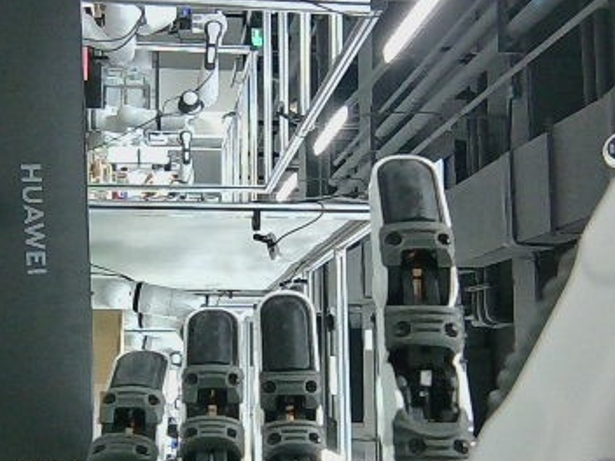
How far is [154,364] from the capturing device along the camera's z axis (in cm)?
23.4

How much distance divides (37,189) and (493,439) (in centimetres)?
69.6

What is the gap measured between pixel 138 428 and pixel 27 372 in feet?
2.03

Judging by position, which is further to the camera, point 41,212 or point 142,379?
point 41,212

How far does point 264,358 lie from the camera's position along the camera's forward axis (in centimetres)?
23.9

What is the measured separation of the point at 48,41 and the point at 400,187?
0.59 meters

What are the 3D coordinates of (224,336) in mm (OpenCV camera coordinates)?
(-25, 31, 238)

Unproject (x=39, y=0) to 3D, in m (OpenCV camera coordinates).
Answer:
(-0.235, -0.201, 0.710)

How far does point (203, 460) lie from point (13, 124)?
0.59 metres

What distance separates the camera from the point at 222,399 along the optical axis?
0.751 ft

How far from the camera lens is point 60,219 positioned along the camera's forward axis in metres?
0.75

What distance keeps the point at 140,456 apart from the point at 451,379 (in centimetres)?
8.1

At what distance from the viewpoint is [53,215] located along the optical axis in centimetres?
75.0

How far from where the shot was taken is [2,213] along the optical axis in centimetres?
74.3

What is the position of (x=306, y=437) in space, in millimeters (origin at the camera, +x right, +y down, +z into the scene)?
(0, 58, 223)

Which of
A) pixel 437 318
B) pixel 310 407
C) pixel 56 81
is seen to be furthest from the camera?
pixel 56 81

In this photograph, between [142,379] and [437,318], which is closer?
[437,318]

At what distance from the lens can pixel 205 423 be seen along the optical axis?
0.719 feet

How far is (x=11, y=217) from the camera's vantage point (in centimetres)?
74.5

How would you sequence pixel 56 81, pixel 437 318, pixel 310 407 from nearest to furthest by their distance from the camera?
pixel 437 318 → pixel 310 407 → pixel 56 81

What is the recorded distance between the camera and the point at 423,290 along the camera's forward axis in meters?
0.20
